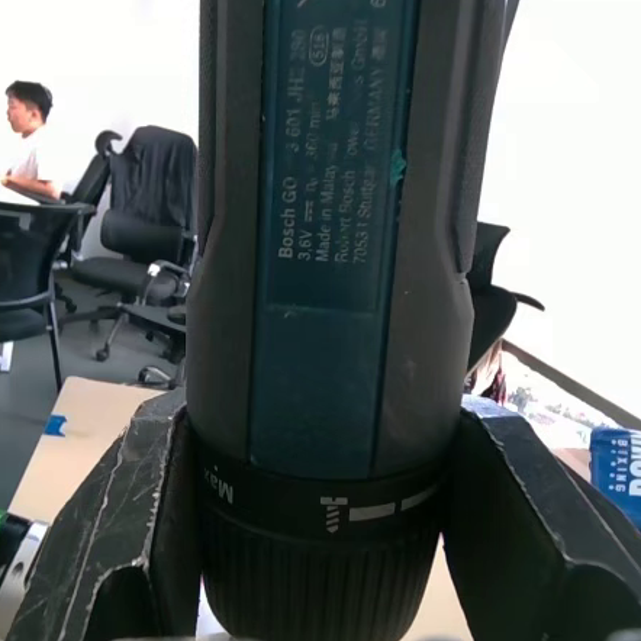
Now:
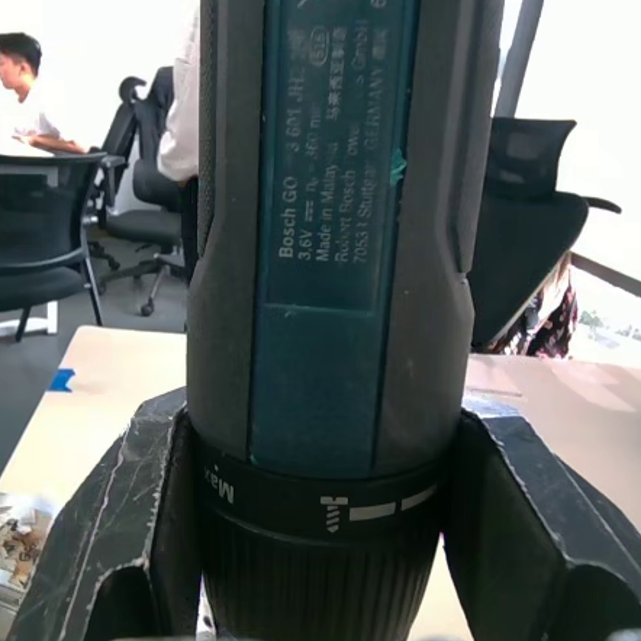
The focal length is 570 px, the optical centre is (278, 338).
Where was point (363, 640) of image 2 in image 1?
on the gripper
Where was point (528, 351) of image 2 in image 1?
hidden
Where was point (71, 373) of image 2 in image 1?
[63, 419]
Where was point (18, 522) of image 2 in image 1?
hidden
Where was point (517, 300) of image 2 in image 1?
hidden
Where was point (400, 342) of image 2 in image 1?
on the gripper
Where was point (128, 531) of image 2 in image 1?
on the gripper
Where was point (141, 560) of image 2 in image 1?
on the gripper
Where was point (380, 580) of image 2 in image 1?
on the gripper
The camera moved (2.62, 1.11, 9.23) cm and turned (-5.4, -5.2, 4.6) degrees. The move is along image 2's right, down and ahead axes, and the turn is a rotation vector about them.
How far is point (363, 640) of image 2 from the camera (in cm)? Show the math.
In image 1: it moves with the camera, so can't triangulate
Depth ≈ 8.2 cm
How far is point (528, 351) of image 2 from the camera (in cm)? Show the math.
In image 1: hidden, so can't triangulate
Depth ≈ 132.4 cm
